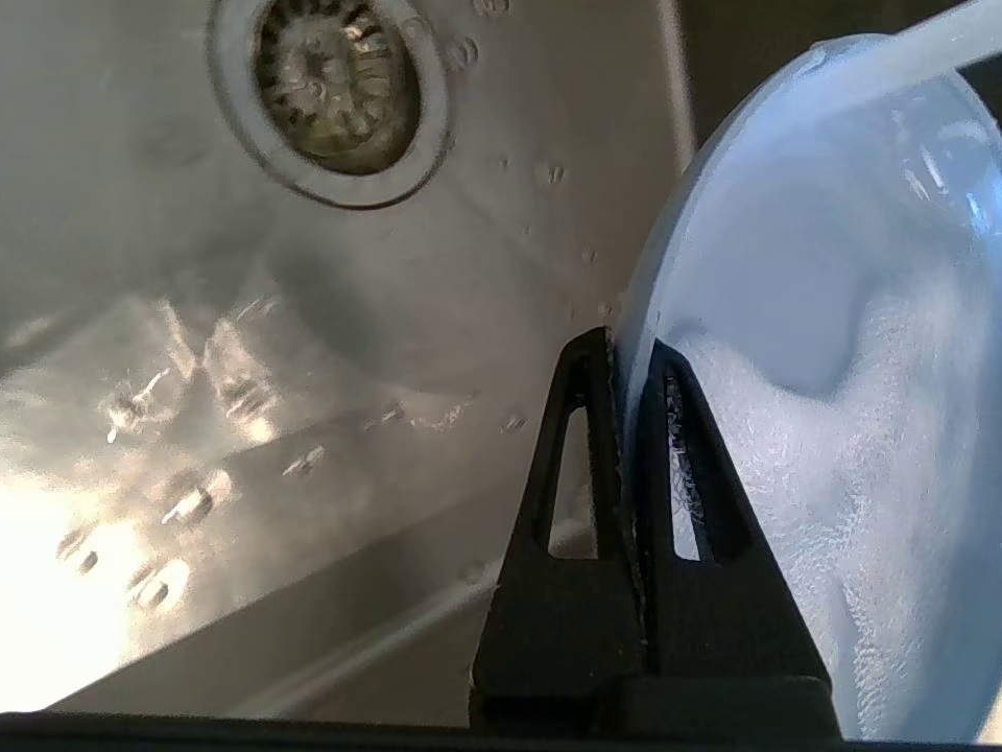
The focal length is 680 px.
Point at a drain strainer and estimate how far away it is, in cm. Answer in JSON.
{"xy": [327, 64], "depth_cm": 28.7}
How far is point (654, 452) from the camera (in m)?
0.104
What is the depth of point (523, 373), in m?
0.380
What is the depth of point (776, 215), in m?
0.163
